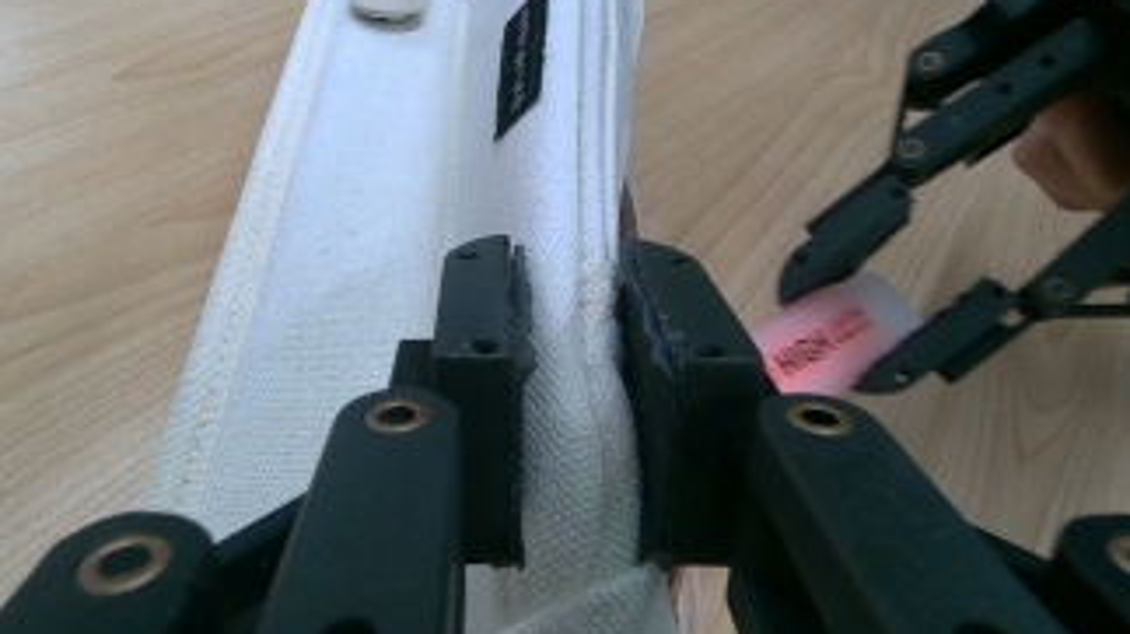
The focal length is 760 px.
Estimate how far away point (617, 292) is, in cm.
11.3
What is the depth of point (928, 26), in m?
0.429
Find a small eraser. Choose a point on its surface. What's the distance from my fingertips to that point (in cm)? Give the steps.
Where the fingertips would meet: pixel (585, 329), depth ≈ 11.2 cm
Small eraser: pixel (844, 324), depth ≈ 18.7 cm
Forward = object depth - fingertip depth = 18.7 - 11.2 = 7.5 cm
Right of the fingertips ≈ 7.1 cm
Down from the fingertips ≈ 0.0 cm
Straight-line distance = √(forward² + right² + down²) = √(7.5² + 7.1² + 0.0²) = 10.3 cm
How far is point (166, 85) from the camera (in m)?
0.233
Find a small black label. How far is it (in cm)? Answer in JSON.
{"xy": [519, 78], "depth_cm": 16.8}
